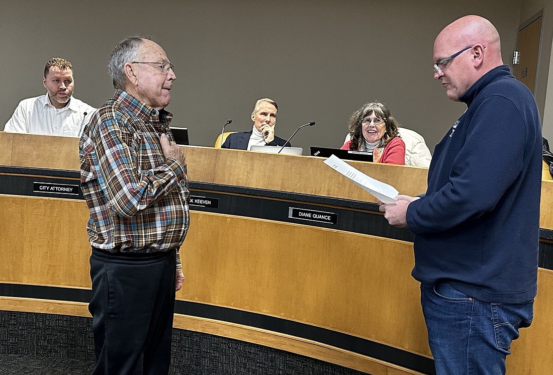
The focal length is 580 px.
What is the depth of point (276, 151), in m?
2.95
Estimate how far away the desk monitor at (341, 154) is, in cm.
283.8
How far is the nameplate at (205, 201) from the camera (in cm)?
274.8
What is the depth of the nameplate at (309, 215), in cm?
256.4
